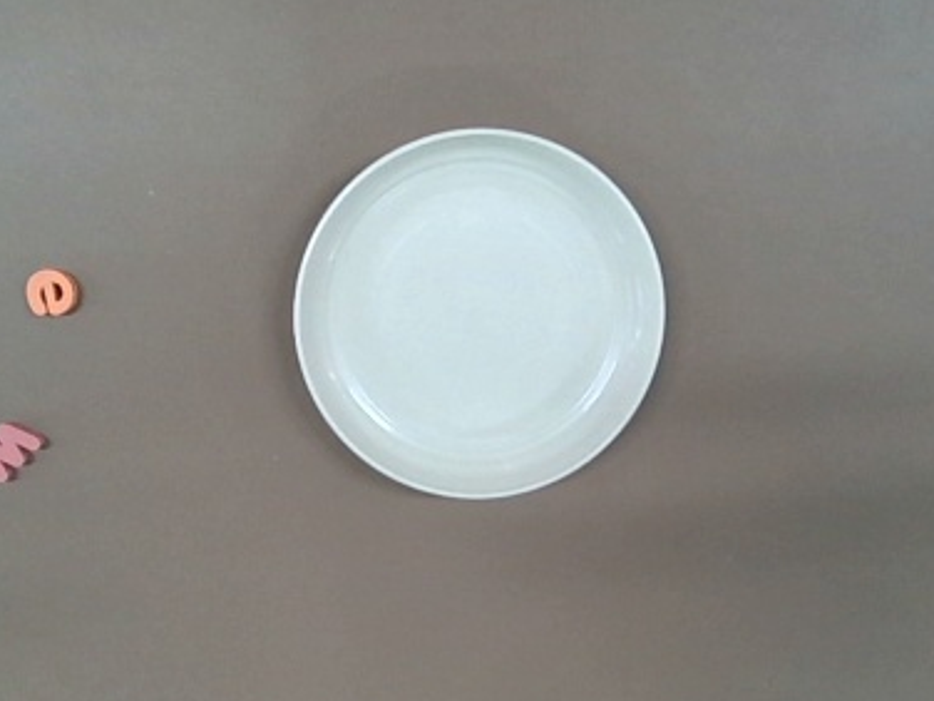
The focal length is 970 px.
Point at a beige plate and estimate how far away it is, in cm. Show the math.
Pixel: (480, 309)
Opposite edges: (294, 314), (664, 314)
Size in the image = 664 − 294 = 370 px
True size ≈ 19.9 cm
Distance from the camera = focal length × true size ÷ size in the image = 970 × 19.9 ÷ 370 = 52.2 cm
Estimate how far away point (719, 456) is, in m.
0.558
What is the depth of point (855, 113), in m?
0.518
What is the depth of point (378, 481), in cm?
55.8
